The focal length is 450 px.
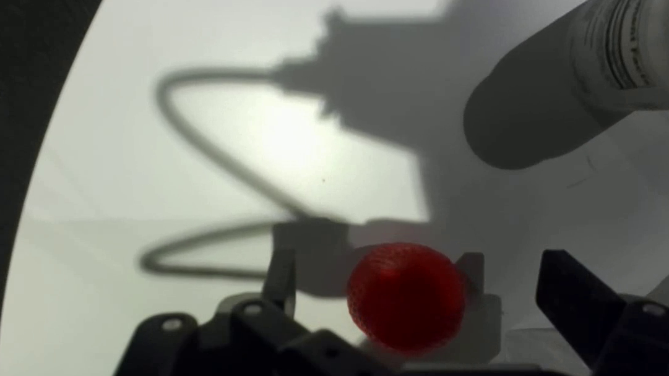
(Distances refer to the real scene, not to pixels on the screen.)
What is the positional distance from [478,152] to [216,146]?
0.11m

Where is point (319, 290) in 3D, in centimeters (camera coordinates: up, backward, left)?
(-4.7, -20.5, 0.7)

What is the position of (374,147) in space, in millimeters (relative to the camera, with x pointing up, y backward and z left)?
(17, -193, -17)

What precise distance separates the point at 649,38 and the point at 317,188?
12.5cm

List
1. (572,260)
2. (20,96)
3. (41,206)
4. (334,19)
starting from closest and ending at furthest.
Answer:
(572,260) < (334,19) < (41,206) < (20,96)

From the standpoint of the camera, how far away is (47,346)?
0.22m

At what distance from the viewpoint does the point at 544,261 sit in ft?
0.51

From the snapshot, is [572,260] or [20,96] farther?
[20,96]

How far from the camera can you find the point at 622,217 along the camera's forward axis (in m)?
0.19

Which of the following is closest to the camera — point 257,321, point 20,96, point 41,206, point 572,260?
point 257,321

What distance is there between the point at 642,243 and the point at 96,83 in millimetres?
243

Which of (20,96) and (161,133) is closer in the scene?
(161,133)

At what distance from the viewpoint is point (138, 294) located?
212 mm

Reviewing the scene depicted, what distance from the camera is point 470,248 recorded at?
19.7 cm

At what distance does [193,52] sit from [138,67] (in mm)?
25

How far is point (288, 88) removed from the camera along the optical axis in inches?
7.55

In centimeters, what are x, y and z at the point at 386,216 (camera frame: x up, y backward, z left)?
(-1.3, -19.7, -2.3)

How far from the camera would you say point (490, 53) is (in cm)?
18.4

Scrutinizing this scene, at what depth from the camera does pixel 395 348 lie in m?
0.17

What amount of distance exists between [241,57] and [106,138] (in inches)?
2.77

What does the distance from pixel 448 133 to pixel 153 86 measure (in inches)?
4.99

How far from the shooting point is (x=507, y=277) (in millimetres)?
198

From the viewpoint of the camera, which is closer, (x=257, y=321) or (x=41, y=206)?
(x=257, y=321)
